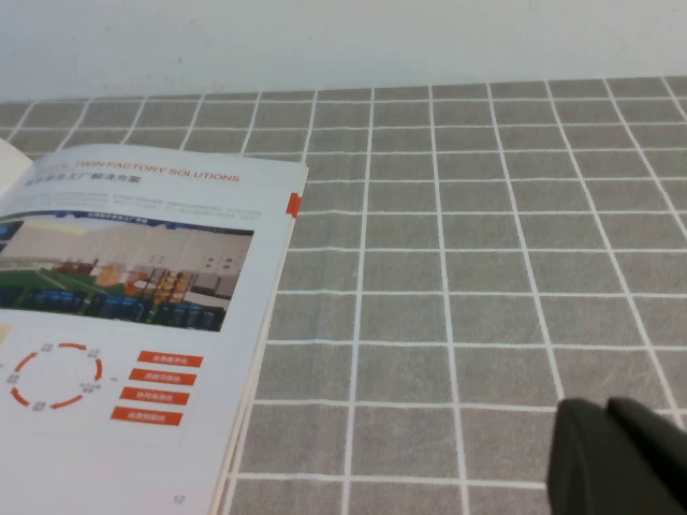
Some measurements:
**Tell me how far into the scene the surface at x=631, y=288 sits, measured from the camera. In cm, please. Tell me briefly.**
Looks like 36.0cm.

**Checking: how far is the surface at x=493, y=381 from my camera right now? In cm, please. Tell me briefly.**
Approximately 31.0cm.

**Distance of the surface at x=116, y=161 relative to the surface at x=681, y=425? In cm, please. Tell me briefly.**
approx 39.2cm

**Which would the camera see as farther away: the surface at x=116, y=161 or the surface at x=219, y=416? Tell me briefly.**
The surface at x=116, y=161 is more distant.

